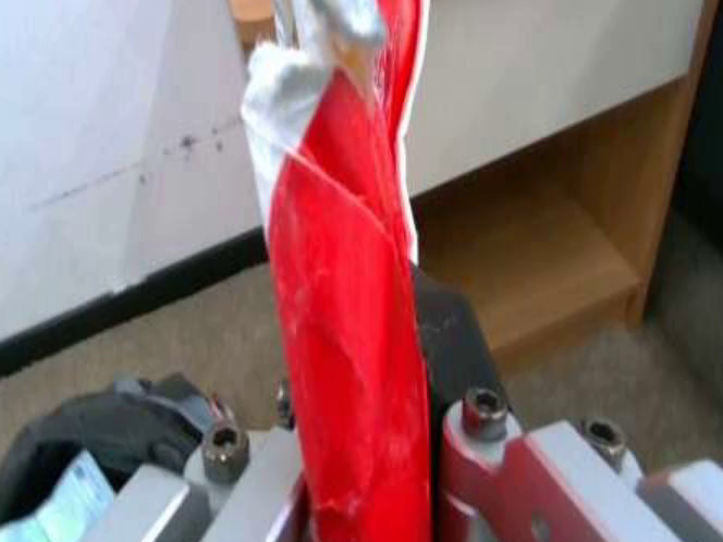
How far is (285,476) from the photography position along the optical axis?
7.9cm

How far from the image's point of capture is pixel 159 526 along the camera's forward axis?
71 mm

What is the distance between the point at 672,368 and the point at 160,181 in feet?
2.31

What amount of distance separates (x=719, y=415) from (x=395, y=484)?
69.5 cm

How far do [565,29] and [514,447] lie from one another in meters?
0.41

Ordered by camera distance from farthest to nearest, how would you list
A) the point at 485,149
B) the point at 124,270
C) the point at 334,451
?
1. the point at 124,270
2. the point at 485,149
3. the point at 334,451

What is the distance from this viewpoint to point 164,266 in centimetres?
83.1

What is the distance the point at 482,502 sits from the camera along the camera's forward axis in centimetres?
9.0

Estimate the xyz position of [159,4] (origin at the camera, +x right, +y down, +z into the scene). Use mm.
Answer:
(-249, -245, 633)

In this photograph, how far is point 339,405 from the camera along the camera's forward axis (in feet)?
0.23

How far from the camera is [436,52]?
400mm

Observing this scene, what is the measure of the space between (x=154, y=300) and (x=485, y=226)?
529 millimetres

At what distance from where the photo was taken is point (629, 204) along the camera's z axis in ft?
2.13

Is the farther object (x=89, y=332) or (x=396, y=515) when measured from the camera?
(x=89, y=332)

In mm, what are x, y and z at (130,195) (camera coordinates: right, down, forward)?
(-339, -83, 748)

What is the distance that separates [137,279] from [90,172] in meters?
0.16

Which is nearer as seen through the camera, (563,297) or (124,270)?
(563,297)

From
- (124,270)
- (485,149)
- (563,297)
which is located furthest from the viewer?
(124,270)

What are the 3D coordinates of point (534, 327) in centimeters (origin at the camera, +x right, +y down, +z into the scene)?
(20.6, 5.1, 65.2)

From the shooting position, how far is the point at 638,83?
0.49m

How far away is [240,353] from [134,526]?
28.81 inches

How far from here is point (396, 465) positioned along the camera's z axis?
2.96 inches
